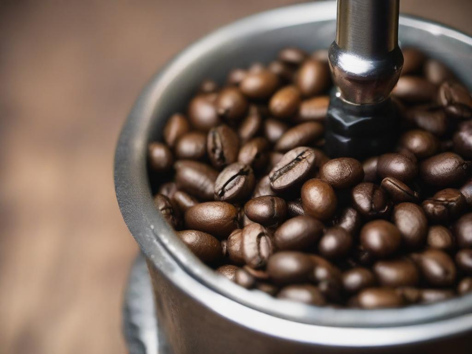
Let me know the depth of the coffee bean located at (212, 218). A rough figure will do. Reply in plain English.
Its depth is about 7 inches.

